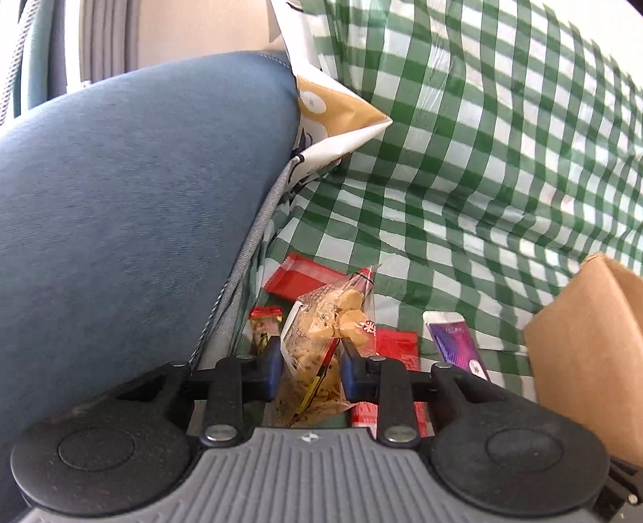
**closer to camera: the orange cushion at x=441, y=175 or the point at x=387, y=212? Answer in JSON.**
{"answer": null}

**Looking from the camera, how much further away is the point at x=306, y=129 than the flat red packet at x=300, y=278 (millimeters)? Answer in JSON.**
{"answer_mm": 68}

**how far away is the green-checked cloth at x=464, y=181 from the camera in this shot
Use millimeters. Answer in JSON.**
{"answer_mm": 386}

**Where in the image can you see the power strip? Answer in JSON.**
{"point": null}

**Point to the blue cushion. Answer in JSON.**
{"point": [128, 210]}

